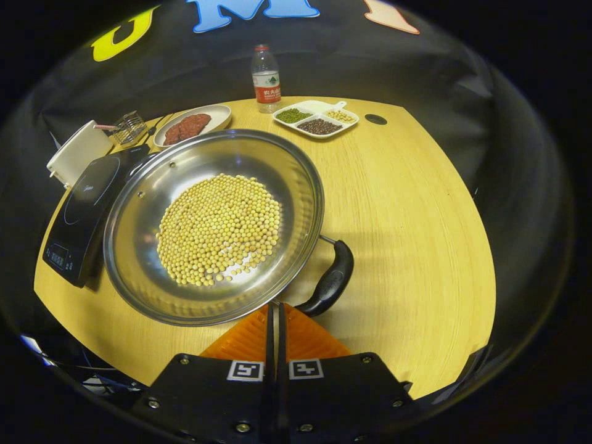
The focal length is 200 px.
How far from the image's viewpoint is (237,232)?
22.8cm

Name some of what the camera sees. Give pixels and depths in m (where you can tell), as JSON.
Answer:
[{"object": "wire basket", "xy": [130, 126]}, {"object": "water bottle", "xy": [265, 79]}, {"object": "wooden table", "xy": [419, 234], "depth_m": 0.240}, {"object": "white toaster", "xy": [77, 154]}, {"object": "black induction cooktop", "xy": [87, 204]}]

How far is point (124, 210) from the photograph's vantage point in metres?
0.20

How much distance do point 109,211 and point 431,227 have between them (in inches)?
20.28

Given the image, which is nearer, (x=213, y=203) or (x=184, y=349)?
(x=184, y=349)

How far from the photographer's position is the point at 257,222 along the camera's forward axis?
0.23 metres

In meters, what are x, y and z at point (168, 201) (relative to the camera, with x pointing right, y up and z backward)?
(-0.188, 0.036, -0.249)

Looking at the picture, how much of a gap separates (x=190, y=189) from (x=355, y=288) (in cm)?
26.9

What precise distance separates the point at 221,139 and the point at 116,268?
243mm

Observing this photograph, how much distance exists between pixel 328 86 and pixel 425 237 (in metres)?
0.52

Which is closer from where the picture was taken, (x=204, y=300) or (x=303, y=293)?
(x=204, y=300)

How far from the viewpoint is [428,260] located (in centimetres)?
21.9

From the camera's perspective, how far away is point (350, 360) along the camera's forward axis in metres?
0.07

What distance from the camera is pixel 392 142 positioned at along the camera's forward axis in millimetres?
344

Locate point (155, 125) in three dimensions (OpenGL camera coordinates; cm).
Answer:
(-44.4, 36.9, -45.1)

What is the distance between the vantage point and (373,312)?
7.50 inches

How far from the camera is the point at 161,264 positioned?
0.664ft

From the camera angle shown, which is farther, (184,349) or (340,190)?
(340,190)
